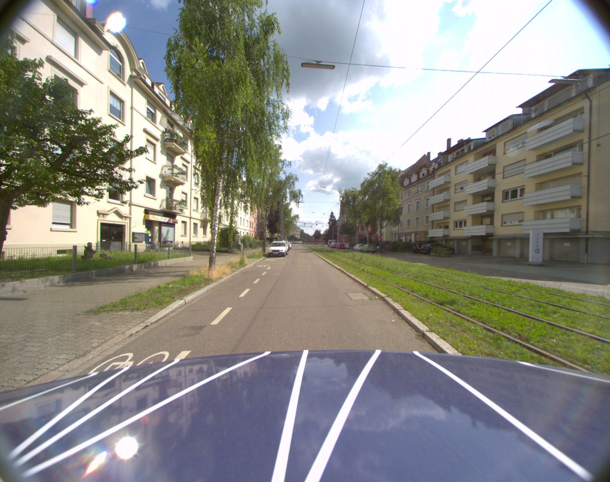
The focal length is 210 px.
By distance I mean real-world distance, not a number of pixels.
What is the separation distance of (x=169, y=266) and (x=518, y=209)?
3319cm

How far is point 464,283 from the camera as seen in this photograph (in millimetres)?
8702

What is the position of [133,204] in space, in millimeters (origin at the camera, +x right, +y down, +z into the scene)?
(-13384, -3029, 16630)

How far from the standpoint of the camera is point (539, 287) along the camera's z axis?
8.14 m

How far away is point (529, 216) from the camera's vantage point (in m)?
22.3

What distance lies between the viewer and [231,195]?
1019cm

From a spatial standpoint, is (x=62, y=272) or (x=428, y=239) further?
(x=428, y=239)

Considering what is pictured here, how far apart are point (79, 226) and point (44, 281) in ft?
29.0

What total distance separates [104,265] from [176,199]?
1596cm

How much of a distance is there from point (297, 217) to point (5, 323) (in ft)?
229

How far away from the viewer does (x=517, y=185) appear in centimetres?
2357

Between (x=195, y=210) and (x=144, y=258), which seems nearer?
(x=144, y=258)

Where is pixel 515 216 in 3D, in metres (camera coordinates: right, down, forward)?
(23.31, -2.98, 23.87)

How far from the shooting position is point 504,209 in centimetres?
2502

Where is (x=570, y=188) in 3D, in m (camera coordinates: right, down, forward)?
(22.43, -4.65, 18.17)

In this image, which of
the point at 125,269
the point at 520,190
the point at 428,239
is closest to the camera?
the point at 125,269

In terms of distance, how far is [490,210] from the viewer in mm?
26130

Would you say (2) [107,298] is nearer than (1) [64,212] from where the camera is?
Yes

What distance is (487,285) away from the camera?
823 cm

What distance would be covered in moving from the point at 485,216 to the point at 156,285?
36893 mm

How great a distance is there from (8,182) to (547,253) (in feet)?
117

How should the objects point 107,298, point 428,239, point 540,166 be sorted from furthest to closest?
point 428,239 → point 540,166 → point 107,298

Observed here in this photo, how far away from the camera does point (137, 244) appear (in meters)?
17.2
